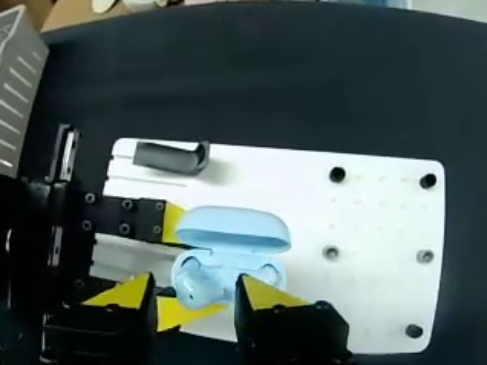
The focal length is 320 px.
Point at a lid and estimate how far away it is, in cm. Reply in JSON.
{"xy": [222, 229], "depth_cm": 12.3}
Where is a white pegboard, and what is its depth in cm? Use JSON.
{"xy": [379, 215], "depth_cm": 22.0}
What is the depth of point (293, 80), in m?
0.282
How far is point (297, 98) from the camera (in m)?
0.276
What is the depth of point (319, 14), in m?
0.298
